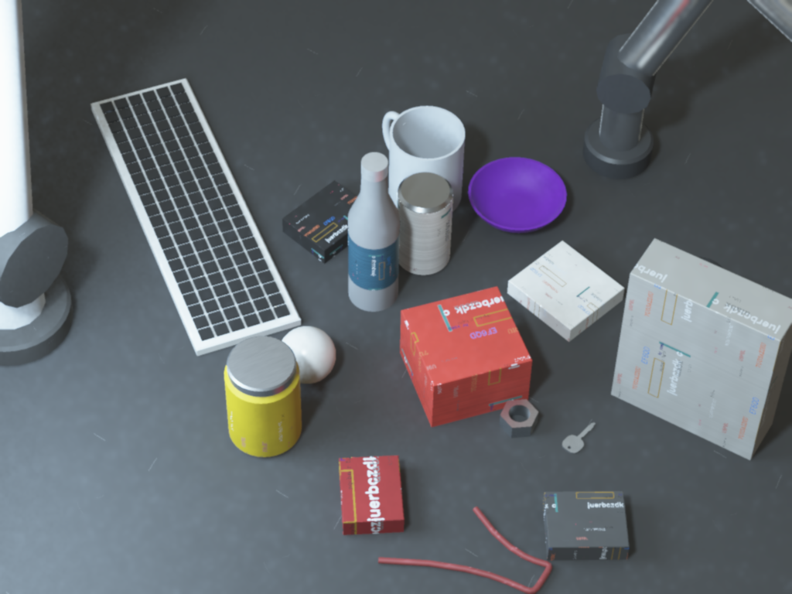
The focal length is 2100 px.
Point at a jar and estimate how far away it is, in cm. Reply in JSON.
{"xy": [263, 396], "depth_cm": 229.6}
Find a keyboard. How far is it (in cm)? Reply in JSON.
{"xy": [194, 217], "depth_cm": 259.1}
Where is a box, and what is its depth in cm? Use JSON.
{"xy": [322, 222], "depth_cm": 257.7}
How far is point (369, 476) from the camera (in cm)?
234.0
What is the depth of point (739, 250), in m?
2.59
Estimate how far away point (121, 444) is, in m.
2.39
